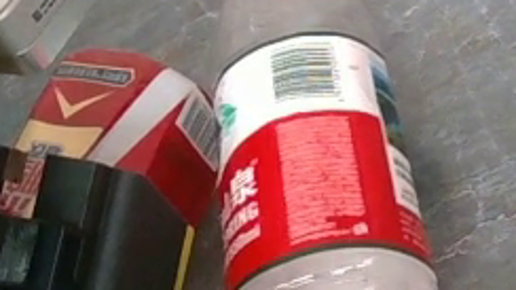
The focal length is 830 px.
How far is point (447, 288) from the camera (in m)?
0.278
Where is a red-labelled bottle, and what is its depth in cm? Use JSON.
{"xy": [333, 288], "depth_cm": 23.6}
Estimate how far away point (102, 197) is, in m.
0.241
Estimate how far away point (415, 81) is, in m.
0.335
